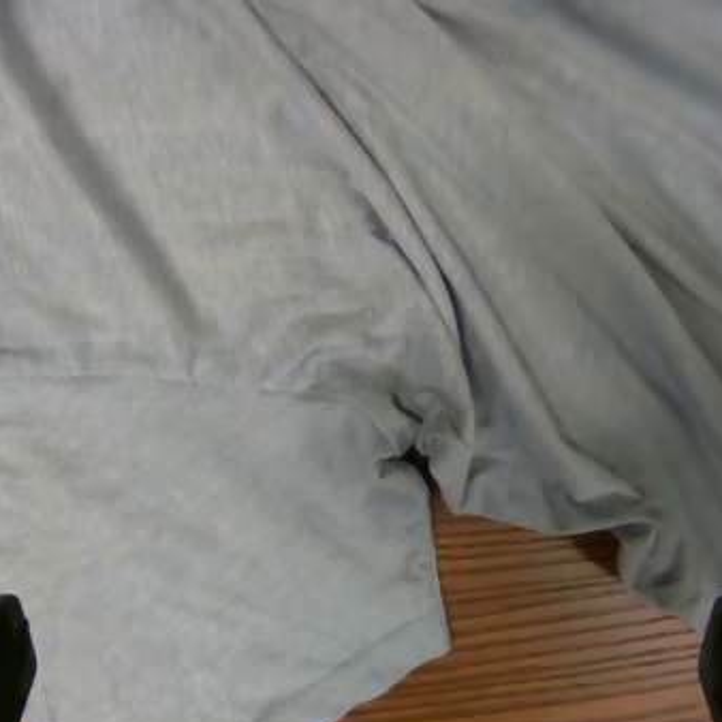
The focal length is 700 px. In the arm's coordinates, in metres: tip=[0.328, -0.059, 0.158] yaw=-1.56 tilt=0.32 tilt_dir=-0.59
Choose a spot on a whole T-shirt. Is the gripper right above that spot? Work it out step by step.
Whole T-shirt: pixel (169, 255)
Spot straight below the gripper: (285, 390)
Gap right in the picture ≈ -0.039 m
Gap up in the picture ≈ 0.049 m
Picture right, in the arm's axes = (cos(yaw), sin(yaw)) = (cos(-1.56), sin(-1.56)) = (0.011, -1.000)
Picture up, in the arm's axes = (-sin(yaw), cos(yaw)) = (1.000, 0.011)
Move = gap right × picture right + gap up × picture up = -0.039 × (0.011, -1.000) + 0.049 × (1.000, 0.011) = (0.049, 0.040) m
Goal = tip + move = (0.328, -0.059) + (0.049, 0.040) = (0.377, -0.019) m
Length of the move = √(0.049² + 0.040²) = 0.063 m
Lined up (within 0.02 m)? 0.063 ≥ 0.02, so no
